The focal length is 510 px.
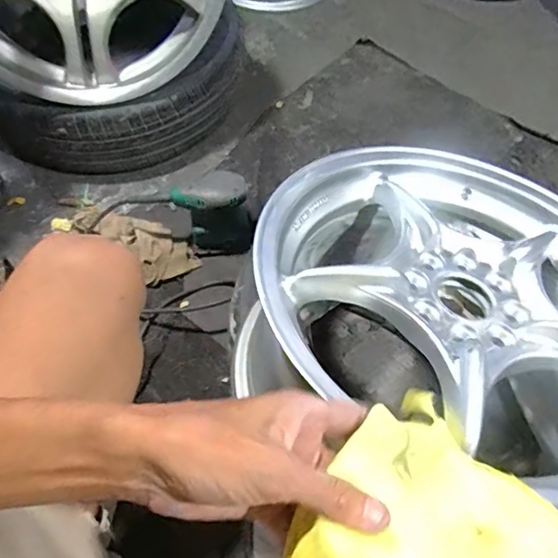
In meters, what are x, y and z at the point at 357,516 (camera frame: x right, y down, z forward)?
(0.039, 0.117, 0.250)

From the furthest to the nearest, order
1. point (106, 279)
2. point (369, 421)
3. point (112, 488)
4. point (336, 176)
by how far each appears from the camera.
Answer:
point (336, 176) > point (106, 279) > point (369, 421) > point (112, 488)

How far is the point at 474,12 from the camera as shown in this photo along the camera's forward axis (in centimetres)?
130.0

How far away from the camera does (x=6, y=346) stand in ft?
1.212

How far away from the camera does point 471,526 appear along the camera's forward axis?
30.4cm

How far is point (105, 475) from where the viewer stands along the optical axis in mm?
255

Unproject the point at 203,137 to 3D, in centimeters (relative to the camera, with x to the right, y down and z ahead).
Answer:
(-14.7, -27.7, 99.2)

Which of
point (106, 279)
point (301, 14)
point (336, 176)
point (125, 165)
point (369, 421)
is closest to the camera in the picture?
point (369, 421)

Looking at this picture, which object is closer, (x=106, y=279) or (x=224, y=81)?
(x=106, y=279)

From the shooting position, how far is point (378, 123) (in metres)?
1.084

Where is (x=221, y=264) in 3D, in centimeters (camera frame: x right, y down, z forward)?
(-9.8, -2.5, 86.2)

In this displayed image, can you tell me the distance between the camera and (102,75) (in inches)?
34.23

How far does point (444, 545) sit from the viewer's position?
285 millimetres

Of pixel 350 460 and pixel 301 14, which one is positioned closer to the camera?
pixel 350 460

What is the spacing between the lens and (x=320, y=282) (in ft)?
1.467

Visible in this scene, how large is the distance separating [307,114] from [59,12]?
49.2 centimetres

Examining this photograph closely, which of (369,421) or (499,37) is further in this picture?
(499,37)

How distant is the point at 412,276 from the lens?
494 millimetres

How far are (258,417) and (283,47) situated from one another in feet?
3.580

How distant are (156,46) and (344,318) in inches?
22.35

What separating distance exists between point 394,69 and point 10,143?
32.18 inches

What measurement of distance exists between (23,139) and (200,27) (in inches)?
15.36

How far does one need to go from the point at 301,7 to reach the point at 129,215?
2.266 ft
